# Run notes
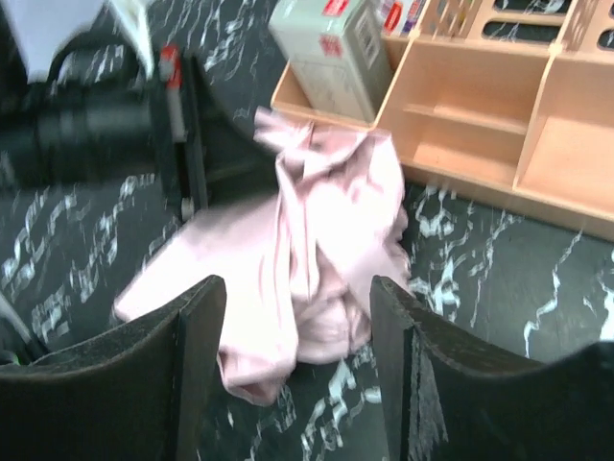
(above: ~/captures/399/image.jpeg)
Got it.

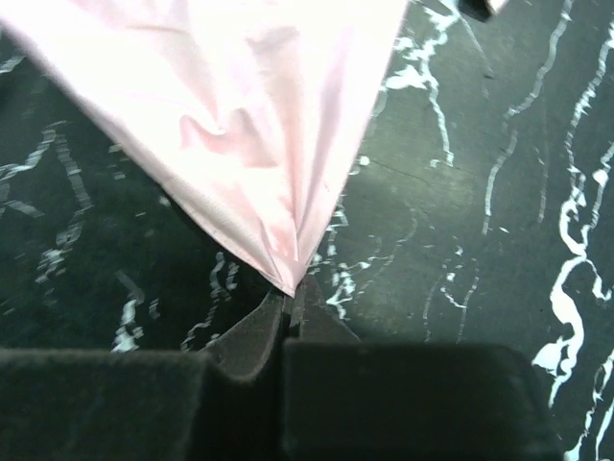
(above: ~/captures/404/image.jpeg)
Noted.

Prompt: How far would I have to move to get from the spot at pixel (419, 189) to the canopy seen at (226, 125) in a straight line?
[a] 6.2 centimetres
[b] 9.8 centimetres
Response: [b] 9.8 centimetres

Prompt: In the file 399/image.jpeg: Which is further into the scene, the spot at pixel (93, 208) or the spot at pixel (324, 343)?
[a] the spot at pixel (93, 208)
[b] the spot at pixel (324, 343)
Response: [a] the spot at pixel (93, 208)

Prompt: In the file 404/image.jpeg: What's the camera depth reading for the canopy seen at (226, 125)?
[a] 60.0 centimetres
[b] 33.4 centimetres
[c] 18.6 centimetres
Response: [c] 18.6 centimetres

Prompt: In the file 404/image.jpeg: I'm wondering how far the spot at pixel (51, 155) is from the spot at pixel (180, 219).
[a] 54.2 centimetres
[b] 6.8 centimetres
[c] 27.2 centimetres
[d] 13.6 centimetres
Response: [b] 6.8 centimetres

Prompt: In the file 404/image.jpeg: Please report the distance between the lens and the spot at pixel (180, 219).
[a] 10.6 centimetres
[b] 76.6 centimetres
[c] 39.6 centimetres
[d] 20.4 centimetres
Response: [d] 20.4 centimetres

